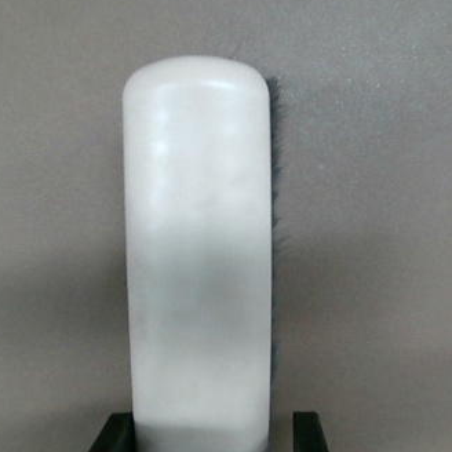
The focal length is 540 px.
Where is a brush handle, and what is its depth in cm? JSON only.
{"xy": [194, 112], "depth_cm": 13.3}
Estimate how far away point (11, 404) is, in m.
0.19
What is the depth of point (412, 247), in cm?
17.4
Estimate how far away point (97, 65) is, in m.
0.17
